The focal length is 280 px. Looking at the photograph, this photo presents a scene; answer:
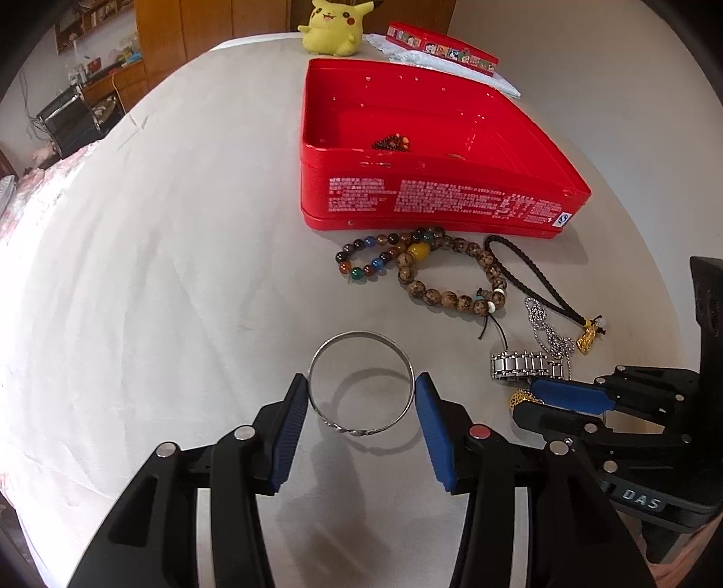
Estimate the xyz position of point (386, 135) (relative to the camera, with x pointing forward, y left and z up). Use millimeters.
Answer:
(260, -27, 187)

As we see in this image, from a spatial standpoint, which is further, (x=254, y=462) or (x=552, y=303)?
(x=552, y=303)

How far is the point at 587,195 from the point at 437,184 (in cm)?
15.0

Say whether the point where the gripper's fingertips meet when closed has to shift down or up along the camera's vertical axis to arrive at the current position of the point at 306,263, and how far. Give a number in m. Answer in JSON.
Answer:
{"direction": "up", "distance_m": 0.063}

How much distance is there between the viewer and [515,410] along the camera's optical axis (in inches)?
5.24

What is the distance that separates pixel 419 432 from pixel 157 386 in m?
0.156

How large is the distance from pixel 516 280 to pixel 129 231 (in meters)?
0.325

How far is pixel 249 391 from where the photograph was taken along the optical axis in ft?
0.452

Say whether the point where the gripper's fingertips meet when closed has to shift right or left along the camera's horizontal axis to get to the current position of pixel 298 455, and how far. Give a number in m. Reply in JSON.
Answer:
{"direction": "left", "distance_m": 0.032}

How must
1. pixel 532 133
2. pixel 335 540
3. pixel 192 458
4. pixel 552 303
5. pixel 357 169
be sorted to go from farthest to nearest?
1. pixel 532 133
2. pixel 552 303
3. pixel 357 169
4. pixel 335 540
5. pixel 192 458

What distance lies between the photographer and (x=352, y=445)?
0.435 feet

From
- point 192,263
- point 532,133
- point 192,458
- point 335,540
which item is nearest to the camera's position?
point 192,458

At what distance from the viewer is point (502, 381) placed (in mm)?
158

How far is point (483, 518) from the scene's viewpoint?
0.045m

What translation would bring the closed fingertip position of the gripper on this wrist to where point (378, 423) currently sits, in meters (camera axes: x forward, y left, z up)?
(0.009, -0.009, -0.027)

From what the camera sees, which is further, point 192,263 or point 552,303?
point 552,303

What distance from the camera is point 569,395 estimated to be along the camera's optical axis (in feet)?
0.423

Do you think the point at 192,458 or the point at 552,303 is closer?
the point at 192,458

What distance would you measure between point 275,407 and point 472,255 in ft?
0.564

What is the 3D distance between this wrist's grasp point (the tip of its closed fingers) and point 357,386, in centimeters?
1.9

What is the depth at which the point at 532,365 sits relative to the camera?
0.507 feet

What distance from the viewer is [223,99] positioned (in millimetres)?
278

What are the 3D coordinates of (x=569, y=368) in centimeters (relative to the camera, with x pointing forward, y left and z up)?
(16.7, -16.1, -4.7)

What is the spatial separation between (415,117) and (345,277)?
266 mm

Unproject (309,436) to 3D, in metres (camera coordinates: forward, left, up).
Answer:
(0.132, 0.027, -0.067)

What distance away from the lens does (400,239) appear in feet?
0.598

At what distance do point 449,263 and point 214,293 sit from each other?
0.163 metres
